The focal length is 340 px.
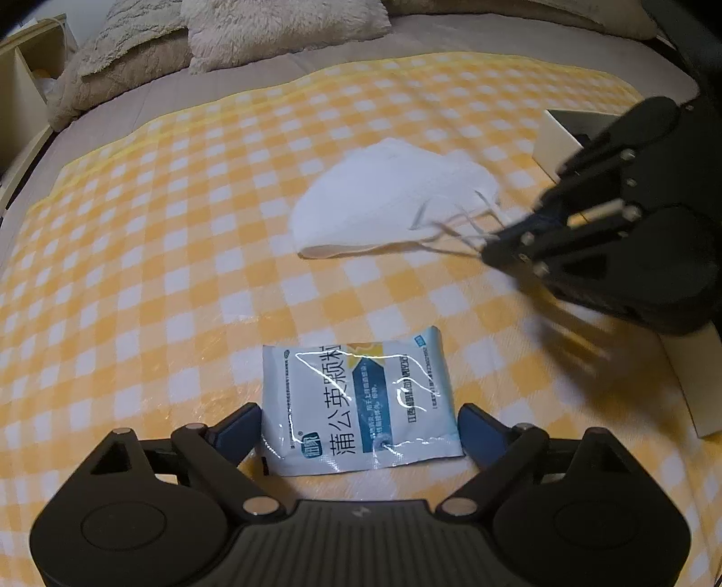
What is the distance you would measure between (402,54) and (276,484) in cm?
53.2

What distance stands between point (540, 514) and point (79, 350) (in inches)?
10.25

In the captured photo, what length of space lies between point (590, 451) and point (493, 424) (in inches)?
1.85

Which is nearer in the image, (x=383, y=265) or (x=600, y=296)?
(x=600, y=296)

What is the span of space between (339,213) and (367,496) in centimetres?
17.2

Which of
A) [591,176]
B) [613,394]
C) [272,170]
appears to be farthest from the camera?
[272,170]

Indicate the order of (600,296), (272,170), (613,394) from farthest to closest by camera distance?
(272,170)
(613,394)
(600,296)

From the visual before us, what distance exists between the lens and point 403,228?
0.207 m

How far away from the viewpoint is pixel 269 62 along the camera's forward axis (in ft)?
1.300

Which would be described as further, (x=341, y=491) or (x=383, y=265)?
(x=383, y=265)

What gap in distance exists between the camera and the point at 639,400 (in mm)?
148

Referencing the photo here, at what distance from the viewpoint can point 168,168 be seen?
0.266 m

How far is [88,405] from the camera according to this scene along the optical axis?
0.153 metres

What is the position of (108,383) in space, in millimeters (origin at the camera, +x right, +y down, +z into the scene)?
(-154, 33, 162)

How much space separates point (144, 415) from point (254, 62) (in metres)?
0.561

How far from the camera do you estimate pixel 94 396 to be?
0.514 feet

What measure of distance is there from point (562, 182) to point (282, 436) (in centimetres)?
18.4

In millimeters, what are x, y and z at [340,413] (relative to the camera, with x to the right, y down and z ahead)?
(-9, 39, 153)

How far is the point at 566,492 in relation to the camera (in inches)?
2.26

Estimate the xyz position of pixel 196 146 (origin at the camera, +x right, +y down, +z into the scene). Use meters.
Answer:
(-0.170, -0.190, 0.281)

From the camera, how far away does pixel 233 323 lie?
7.26 inches

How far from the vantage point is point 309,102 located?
304 mm
